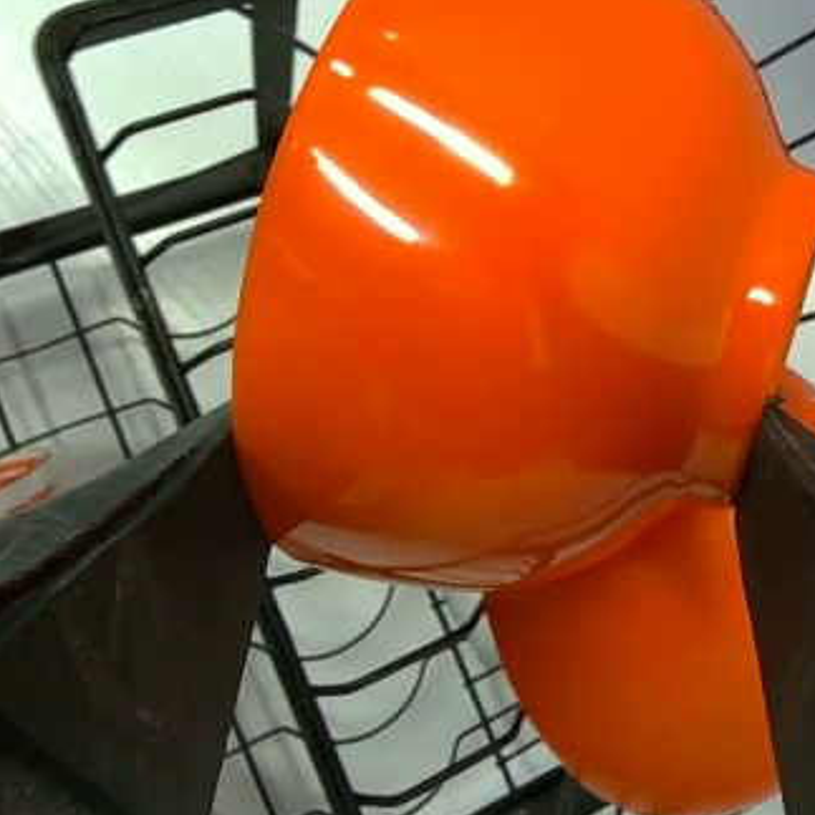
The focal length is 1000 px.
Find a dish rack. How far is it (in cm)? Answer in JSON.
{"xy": [387, 775], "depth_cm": 39.8}
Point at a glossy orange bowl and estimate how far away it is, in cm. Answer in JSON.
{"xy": [538, 223], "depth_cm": 11.2}
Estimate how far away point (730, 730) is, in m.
0.185
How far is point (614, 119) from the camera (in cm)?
11.7
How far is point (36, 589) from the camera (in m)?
0.080
